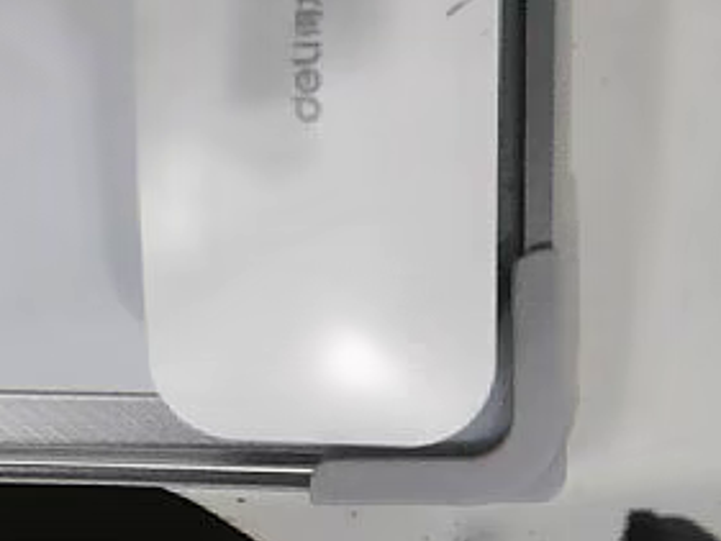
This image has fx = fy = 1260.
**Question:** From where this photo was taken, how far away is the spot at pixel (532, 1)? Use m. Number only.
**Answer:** 0.242

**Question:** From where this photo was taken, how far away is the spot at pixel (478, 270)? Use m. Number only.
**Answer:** 0.211

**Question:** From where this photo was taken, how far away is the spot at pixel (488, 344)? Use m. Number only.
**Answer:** 0.214

